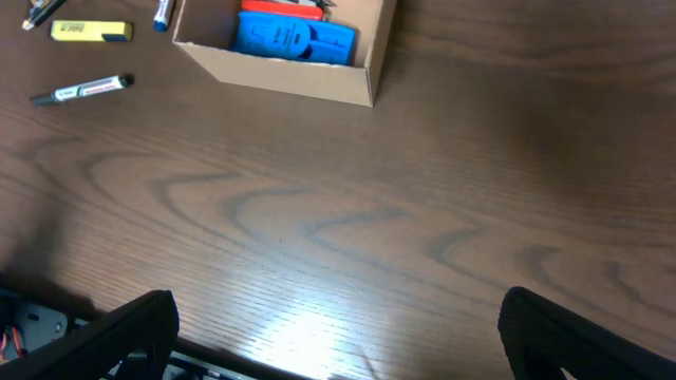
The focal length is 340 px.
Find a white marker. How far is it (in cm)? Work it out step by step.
Position in the image: (118, 82)
Edge pixels: (32, 101), (132, 79)
Size in pixels = sqrt((132 - 32)**2 + (101 - 79)**2) = 102 px
Actual size ~ 13.8 cm
Distance = focal length * actual size / size in pixels = 340 * 13.8 / 102 = 46.0 cm
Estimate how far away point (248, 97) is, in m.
0.41
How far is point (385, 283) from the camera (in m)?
0.37
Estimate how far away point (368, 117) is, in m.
0.39
